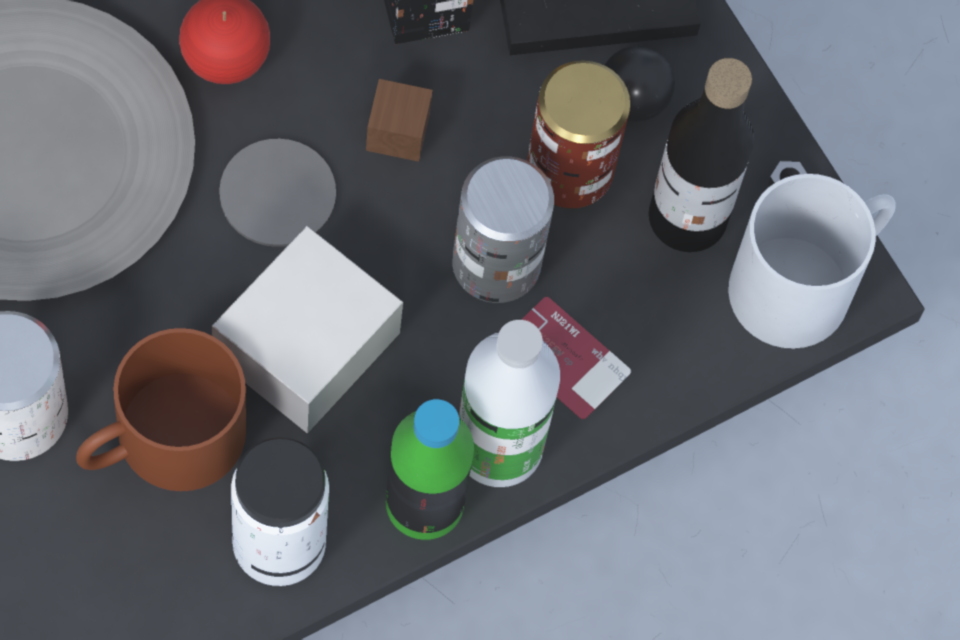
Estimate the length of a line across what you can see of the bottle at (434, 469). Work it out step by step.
Physical size: about 5.5 cm
Edge pixels: (390, 464), (469, 474)
Size in the image = sqrt((469 - 390)^2 + (474 - 464)^2) = 80 px
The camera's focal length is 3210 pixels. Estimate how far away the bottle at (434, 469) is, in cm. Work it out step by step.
Depth = focal length * physical size / size in the image = 3210 * 5.5 / 80 = 220.7 cm
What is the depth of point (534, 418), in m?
2.195
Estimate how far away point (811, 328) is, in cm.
233.6
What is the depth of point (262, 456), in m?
2.163
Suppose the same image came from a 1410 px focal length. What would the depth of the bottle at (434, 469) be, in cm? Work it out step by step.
Depth = focal length * physical size / size in the image = 1410 * 5.5 / 80 = 96.9 cm
